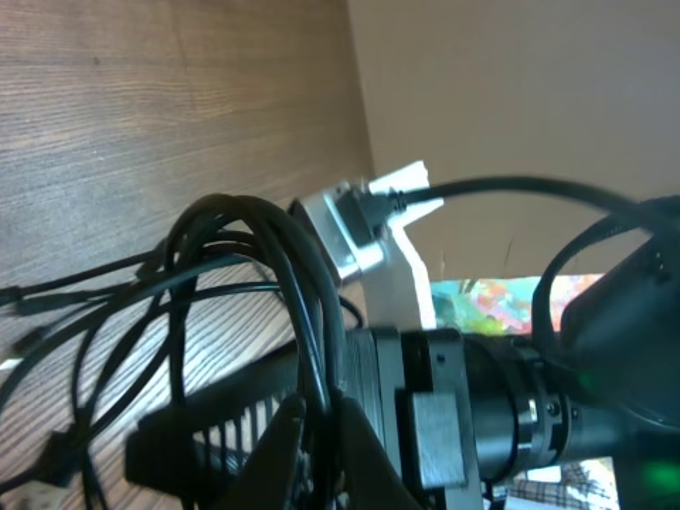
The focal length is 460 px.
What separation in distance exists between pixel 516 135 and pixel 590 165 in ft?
0.409

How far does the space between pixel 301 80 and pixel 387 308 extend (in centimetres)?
49.1

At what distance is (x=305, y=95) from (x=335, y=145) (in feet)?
0.338

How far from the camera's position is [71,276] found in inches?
11.33

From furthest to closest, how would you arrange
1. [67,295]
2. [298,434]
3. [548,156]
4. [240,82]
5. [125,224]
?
[548,156] > [240,82] > [125,224] > [67,295] > [298,434]

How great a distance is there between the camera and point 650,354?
145mm

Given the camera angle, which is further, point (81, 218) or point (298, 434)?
point (81, 218)

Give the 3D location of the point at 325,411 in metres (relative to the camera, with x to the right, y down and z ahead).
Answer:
(-0.003, 0.031, 0.090)

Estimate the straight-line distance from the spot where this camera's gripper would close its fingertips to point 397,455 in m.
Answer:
0.053

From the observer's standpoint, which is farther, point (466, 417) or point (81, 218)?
point (81, 218)

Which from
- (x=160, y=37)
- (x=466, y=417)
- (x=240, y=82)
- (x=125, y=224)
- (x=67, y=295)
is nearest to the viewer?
(x=466, y=417)

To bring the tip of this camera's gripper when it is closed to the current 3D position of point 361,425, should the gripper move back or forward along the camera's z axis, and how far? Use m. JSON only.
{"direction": "back", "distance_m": 0.018}

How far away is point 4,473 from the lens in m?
0.245

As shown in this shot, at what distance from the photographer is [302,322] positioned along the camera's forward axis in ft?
0.307

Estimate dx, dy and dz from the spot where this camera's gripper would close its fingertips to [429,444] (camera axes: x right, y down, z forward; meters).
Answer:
(0.031, 0.022, 0.043)

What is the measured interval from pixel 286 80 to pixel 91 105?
0.300 metres

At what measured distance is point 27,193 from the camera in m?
0.263

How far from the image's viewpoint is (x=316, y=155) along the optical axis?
0.633 m

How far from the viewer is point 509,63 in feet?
2.392

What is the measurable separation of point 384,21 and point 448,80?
142 mm

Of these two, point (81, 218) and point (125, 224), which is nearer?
point (81, 218)

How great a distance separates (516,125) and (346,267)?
68.2 cm

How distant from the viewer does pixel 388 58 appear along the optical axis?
2.559 feet

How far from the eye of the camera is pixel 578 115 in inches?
28.68

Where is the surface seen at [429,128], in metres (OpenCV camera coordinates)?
(0.155, -0.220, 0.804)

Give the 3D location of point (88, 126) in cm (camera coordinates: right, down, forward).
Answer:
(-17.1, -8.7, 30.4)

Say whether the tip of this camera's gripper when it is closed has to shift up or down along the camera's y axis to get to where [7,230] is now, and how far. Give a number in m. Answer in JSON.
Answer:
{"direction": "up", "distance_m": 0.048}
